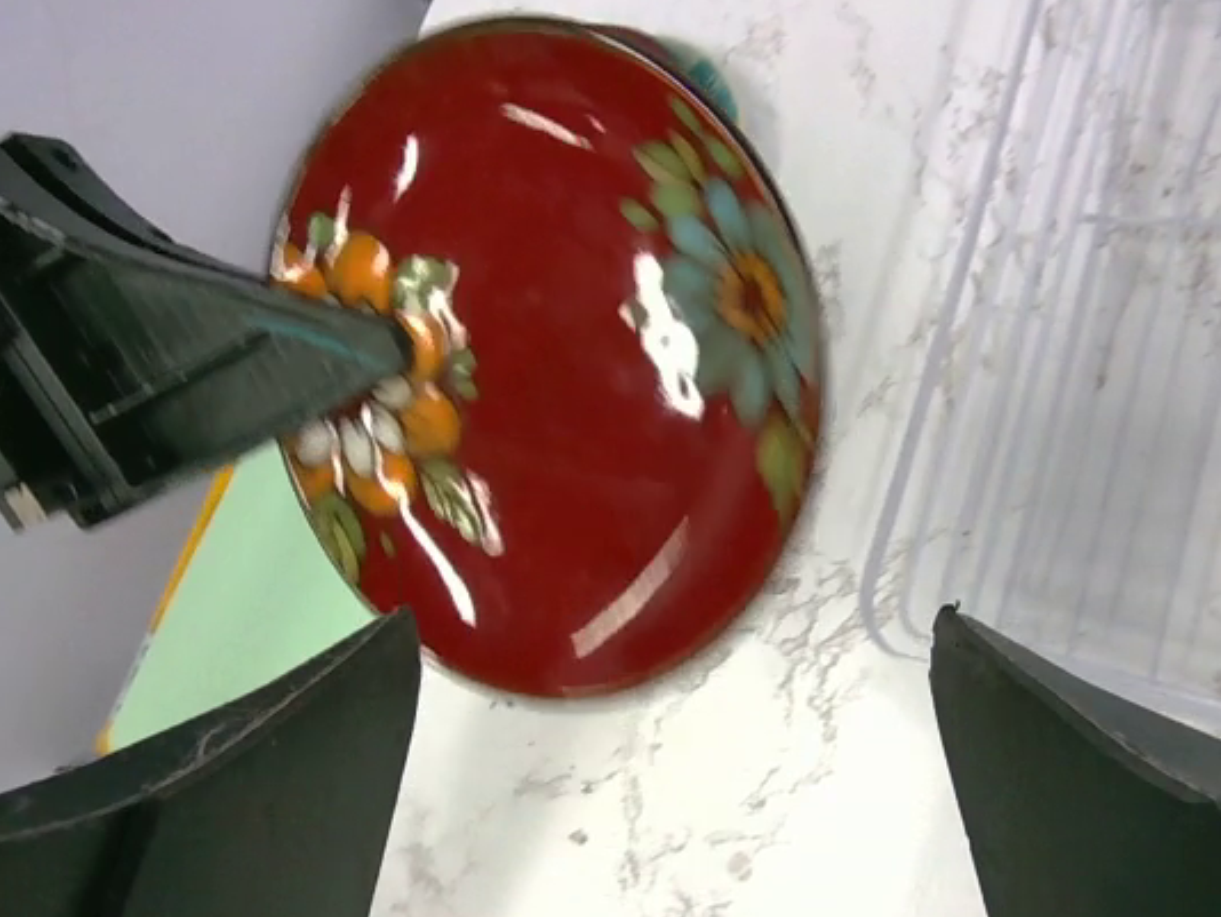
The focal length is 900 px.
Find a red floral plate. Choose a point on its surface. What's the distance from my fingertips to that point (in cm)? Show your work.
Where the fingertips would meet: at (674, 636), depth ~ 14.9 cm
Red floral plate: at (577, 485), depth ~ 22.4 cm
Ahead = object depth - fingertip depth = 22.4 - 14.9 = 7.5 cm
Right of the fingertips ~ -2.5 cm
Down from the fingertips ~ -2.7 cm
Distance = sqrt(ahead**2 + right**2 + down**2) = sqrt(7.5**2 + (-2.5)**2 + (-2.7)**2) = 8.4 cm
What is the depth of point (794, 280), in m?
0.185
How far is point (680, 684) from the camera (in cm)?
46.0
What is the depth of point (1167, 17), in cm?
42.4
